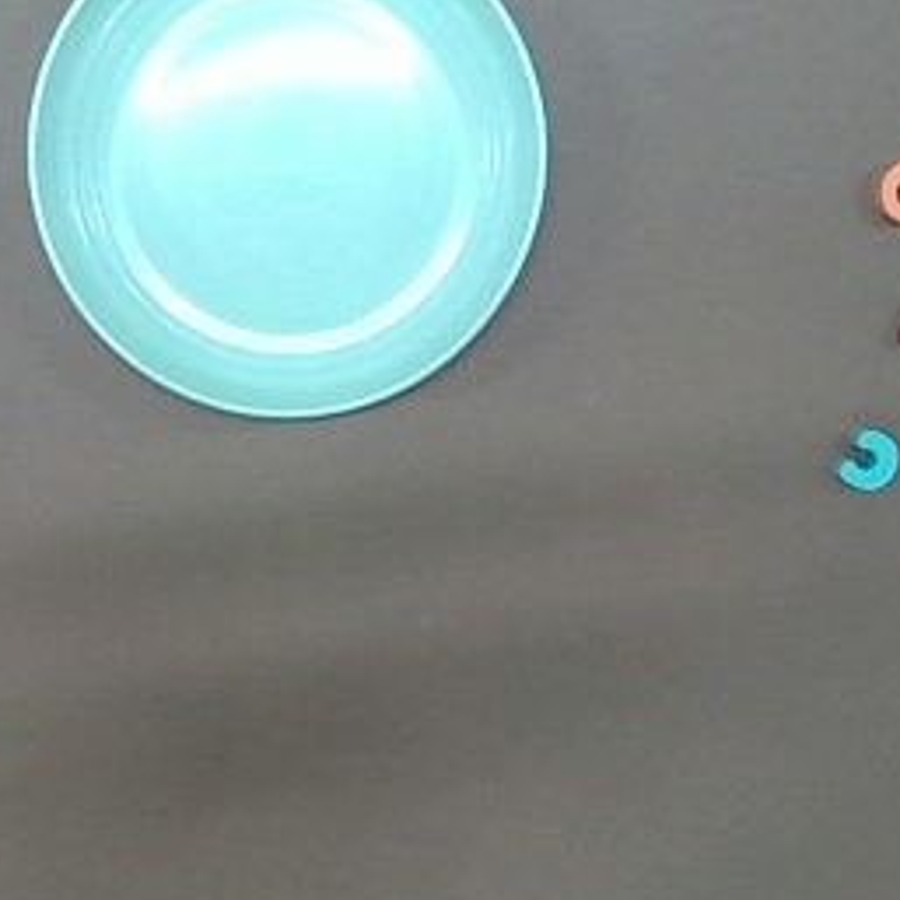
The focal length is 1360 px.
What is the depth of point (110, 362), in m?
0.555
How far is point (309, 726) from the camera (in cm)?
58.4
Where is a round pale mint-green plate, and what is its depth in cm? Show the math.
Location: (285, 106)
Endpoints: (33, 154), (544, 154)
Size in pixels = 544 - 33 = 511 px
Real size ≈ 19.5 cm
Depth = focal length × real size / size in pixels = 1360 × 19.5 / 511 = 51.9 cm
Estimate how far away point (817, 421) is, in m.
0.559
